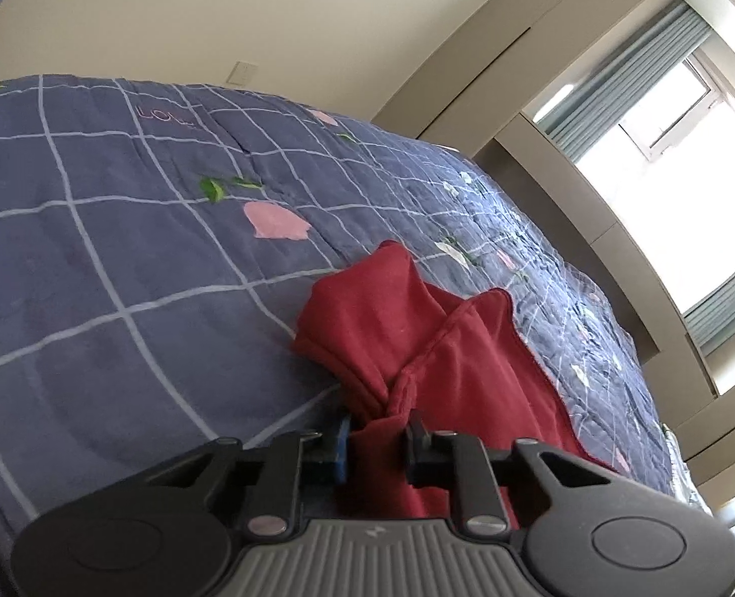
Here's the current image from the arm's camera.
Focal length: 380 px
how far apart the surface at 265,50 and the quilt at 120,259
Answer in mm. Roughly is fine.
1252 mm
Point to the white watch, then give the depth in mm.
no white watch visible
